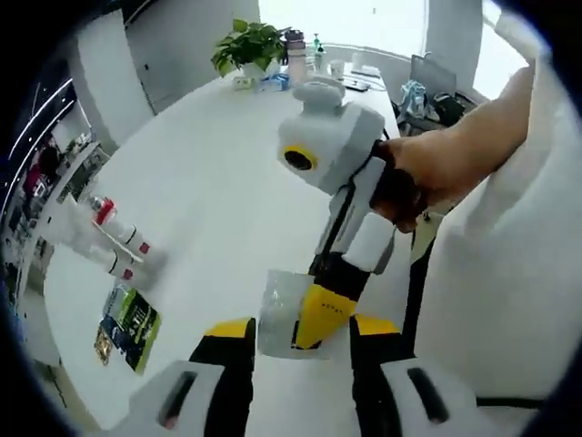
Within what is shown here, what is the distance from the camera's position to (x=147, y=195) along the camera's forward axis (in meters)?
0.334

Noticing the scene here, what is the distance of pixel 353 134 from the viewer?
4.15 inches

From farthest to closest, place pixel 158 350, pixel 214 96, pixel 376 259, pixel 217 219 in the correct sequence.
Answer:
pixel 214 96 → pixel 217 219 → pixel 158 350 → pixel 376 259

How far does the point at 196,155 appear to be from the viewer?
0.392m

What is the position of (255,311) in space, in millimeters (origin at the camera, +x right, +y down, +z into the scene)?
(-52, 96, 210)

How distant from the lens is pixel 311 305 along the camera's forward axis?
10.5cm

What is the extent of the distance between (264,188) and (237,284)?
16.5cm

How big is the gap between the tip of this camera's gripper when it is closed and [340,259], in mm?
46

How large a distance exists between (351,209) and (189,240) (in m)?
0.259

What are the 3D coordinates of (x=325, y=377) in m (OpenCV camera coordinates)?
(0.028, 0.162, 0.166)

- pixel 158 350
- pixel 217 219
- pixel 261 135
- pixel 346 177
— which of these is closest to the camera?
pixel 346 177

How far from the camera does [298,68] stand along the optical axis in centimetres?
55.1

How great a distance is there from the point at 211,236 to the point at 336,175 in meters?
0.216

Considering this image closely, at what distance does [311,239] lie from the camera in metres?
0.259

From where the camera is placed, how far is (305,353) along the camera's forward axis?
108mm

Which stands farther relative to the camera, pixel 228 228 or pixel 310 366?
pixel 228 228

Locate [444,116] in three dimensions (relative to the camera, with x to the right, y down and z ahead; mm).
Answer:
(1096, -864, 951)

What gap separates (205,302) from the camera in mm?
215

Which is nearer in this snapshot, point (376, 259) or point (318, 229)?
point (376, 259)

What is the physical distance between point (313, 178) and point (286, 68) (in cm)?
74.3

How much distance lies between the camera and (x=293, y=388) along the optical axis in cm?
16.0

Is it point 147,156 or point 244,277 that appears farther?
point 147,156

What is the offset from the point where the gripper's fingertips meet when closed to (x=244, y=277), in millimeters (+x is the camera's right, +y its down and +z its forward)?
(-69, 9, 110)

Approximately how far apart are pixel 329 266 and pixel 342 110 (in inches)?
4.01

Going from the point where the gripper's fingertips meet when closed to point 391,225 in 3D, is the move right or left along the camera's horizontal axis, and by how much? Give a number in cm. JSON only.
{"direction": "right", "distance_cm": 5.4}

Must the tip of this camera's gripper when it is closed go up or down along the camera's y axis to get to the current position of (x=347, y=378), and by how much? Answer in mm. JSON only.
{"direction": "down", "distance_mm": 114}

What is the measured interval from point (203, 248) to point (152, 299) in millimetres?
120
